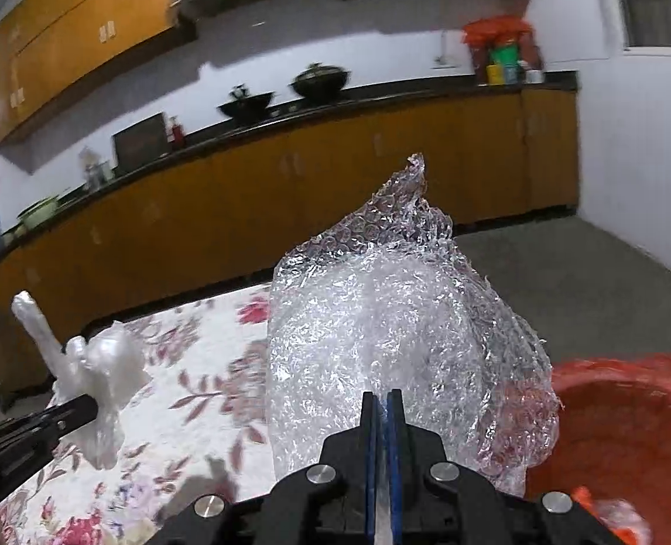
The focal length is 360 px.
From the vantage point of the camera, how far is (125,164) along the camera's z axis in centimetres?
197.3

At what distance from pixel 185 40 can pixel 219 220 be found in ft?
3.937

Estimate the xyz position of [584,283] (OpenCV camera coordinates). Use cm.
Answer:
(98.4, 1.9, 119.2)

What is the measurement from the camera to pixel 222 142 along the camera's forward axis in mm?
1553

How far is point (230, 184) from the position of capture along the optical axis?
1.634m

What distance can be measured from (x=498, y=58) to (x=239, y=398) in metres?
2.207

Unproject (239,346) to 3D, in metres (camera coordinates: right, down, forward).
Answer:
(-0.121, 0.090, 0.435)

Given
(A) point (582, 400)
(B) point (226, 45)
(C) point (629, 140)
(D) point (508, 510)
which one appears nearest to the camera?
(D) point (508, 510)

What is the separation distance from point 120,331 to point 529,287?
137.8 centimetres

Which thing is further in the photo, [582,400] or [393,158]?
[393,158]

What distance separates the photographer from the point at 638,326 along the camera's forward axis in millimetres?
887

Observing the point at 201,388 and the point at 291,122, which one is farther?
the point at 291,122

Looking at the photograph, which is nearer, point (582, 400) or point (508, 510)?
point (508, 510)

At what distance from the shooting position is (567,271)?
1287 mm

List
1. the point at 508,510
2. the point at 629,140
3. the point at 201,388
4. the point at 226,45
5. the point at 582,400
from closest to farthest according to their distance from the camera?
1. the point at 508,510
2. the point at 582,400
3. the point at 201,388
4. the point at 629,140
5. the point at 226,45

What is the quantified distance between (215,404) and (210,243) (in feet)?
4.946

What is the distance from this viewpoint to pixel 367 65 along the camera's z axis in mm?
1907

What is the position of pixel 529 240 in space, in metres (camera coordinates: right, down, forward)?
(0.954, -0.181, 1.610)

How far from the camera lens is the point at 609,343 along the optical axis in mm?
874

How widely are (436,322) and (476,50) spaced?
2265mm

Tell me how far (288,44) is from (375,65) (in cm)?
53.8

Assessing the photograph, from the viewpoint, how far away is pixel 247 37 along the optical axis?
180.1cm

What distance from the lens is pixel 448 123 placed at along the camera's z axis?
5.104 feet
